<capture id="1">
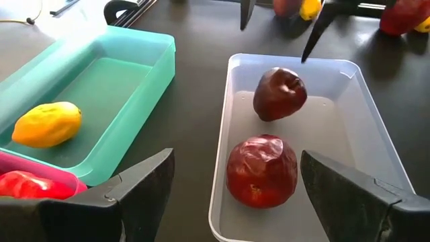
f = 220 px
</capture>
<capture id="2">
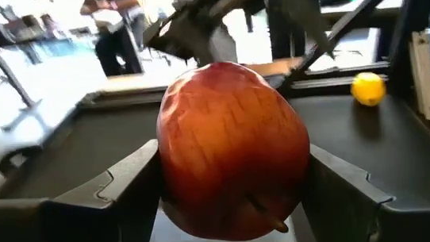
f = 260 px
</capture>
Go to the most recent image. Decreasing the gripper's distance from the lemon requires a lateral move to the right.
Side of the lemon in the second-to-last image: left.
